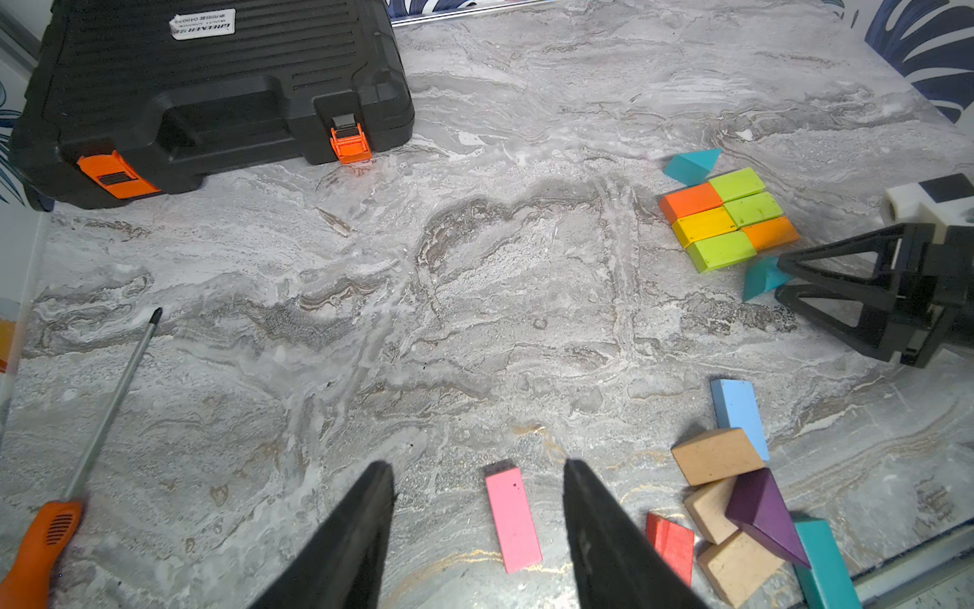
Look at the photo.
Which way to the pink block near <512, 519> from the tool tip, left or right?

right

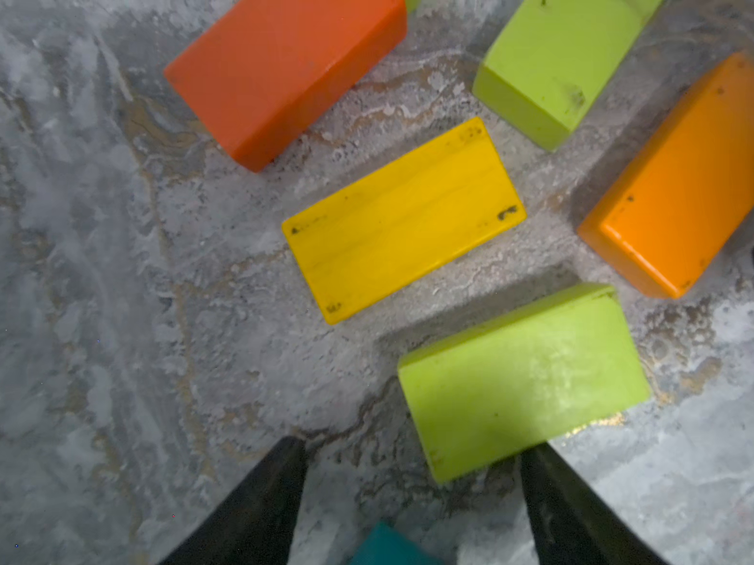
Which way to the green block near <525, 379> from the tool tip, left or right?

right

